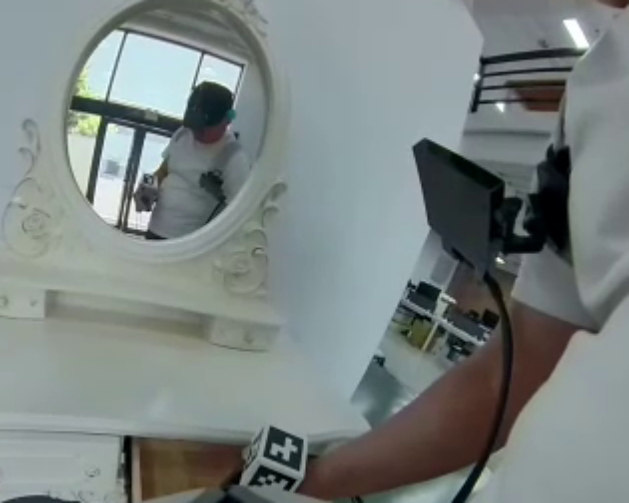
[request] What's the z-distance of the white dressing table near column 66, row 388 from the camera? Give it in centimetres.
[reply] 31.6cm, roughly.
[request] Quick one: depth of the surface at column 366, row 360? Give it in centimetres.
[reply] I'd say 115.7cm.
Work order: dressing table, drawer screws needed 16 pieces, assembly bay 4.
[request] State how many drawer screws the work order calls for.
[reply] The work order calls for 16 pieces.
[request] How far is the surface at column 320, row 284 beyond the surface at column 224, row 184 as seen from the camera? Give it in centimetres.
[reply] 19.3cm, approximately.
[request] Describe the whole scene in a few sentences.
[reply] A white dressing table with an ornate oval mirror stands in a bright indoor space, and the mirror reflects a person in a dark cap and white shirt in front of large windows. On the right, an arm with a black device strapped to it reaches down past a cube with black and white markers. Desks and a dark railing can be seen in the background.
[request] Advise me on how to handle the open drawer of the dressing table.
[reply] Slide it gently and straight along its runners, keeping fingers clear of the edges.
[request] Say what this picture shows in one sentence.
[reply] A person in a white shirt reaches toward a drawer of a white dressing table with an oval mirror.
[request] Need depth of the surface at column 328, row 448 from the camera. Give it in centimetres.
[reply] The surface at column 328, row 448 sits about 53.5cm away.
